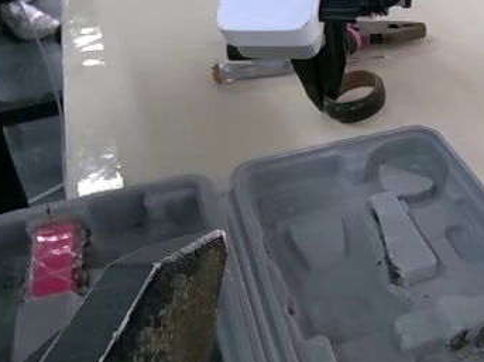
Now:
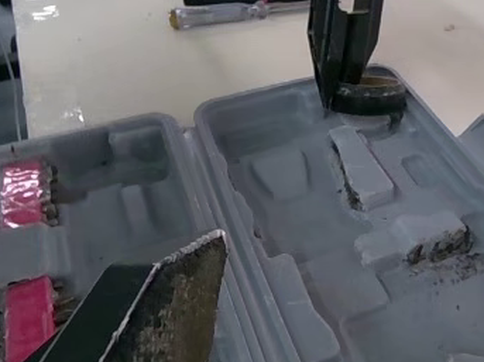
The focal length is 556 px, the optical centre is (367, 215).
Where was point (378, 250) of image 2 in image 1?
[420, 333]
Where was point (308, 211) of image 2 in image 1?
[345, 286]
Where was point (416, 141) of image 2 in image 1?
[461, 210]
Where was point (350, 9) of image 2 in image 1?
moved
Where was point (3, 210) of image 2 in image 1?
[34, 276]
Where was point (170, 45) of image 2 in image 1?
[211, 100]
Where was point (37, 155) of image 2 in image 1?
[72, 217]
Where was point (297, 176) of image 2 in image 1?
[334, 246]
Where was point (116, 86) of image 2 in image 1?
[156, 141]
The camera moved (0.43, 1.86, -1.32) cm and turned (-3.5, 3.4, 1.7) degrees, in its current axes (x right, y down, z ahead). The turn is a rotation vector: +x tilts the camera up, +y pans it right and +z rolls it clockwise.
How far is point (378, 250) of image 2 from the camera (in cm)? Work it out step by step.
In image 1: (420, 333)
Lens distortion: small
Corrected for the turn = (420, 333) rotated by (3.5, -3.4, -1.7) degrees = (389, 296)
Disparity in y = 296 - 250 = 46 px
Pixels from centre = 296 - 215 = 81 px
Depth = (focal length * move down - pixels from centre * move ahead) / disparity = (556 * 1.86 - 81 * (-1.32)) / 46 = (1034.16 - (-106.92)) / 46 = 1141.08 / 46 = 24.8 cm
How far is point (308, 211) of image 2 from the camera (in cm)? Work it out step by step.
In image 1: (345, 286)
Lens distortion: small
Corrected for the turn = (345, 286) rotated by (3.5, -3.4, -1.7) degrees = (314, 253)
Disparity in y = 253 - 211 = 42 px
Pixels from centre = 253 - 215 = 38 px
Depth = (focal length * move down - pixels from centre * move ahead) / disparity = (556 * 1.86 - 38 * (-1.32)) / 42 = (1034.16 - (-50.16)) / 42 = 1084.32 / 42 = 25.8 cm
